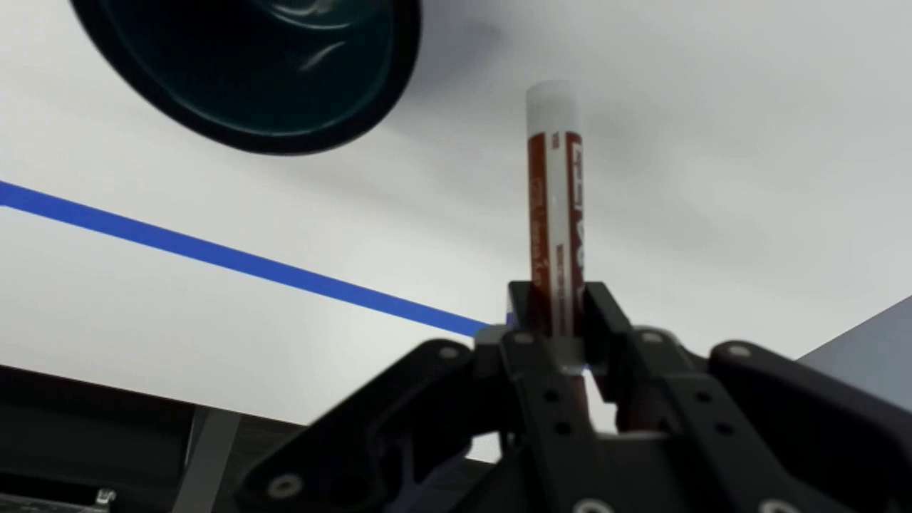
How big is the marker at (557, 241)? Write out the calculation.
Physical size ≈ 8.3 cm
Edge pixels: (553, 81), (560, 336)
Size in the image = √((560 − 553)² + (336 − 81)²) = 255 px
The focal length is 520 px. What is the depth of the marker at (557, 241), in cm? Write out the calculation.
Depth = focal length × physical size ÷ size in the image = 520 × 8.3 ÷ 255 = 16.9 cm
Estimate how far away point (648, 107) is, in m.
0.28
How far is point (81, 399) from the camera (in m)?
1.21
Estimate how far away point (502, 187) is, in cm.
32.0
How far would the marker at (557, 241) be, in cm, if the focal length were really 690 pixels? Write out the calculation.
Depth = focal length × physical size ÷ size in the image = 690 × 8.3 ÷ 255 = 22.5 cm
